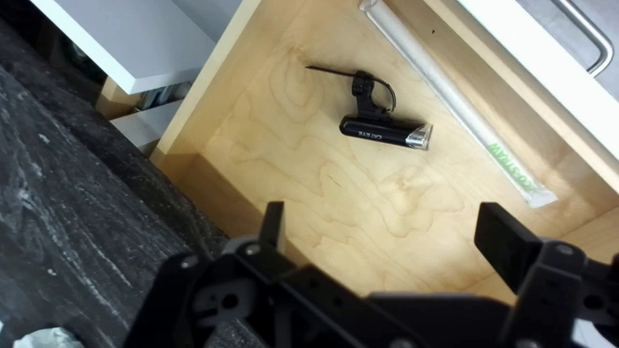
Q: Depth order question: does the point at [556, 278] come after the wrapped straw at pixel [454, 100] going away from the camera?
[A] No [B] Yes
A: [A]
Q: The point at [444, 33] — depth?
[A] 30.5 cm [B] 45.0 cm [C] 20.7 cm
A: [A]
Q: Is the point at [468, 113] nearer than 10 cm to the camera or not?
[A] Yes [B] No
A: [B]
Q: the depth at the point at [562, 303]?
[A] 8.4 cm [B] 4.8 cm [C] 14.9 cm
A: [A]
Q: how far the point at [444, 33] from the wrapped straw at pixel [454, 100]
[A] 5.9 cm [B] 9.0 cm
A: [A]
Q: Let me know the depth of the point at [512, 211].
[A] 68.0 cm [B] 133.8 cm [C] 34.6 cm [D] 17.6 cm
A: [C]
